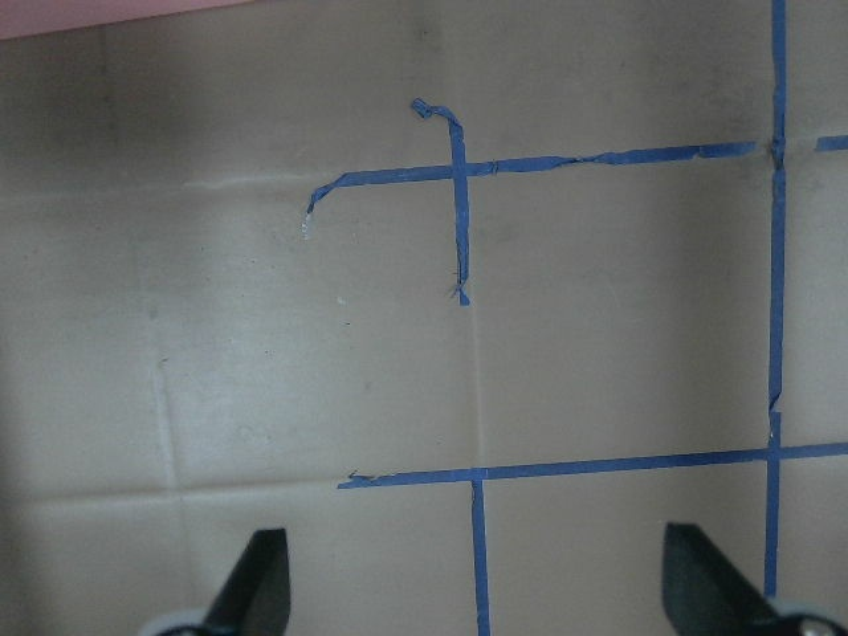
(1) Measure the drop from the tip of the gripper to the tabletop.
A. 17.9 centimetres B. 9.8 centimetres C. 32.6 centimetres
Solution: C. 32.6 centimetres
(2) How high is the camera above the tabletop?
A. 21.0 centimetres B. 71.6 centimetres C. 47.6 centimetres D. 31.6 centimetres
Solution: C. 47.6 centimetres
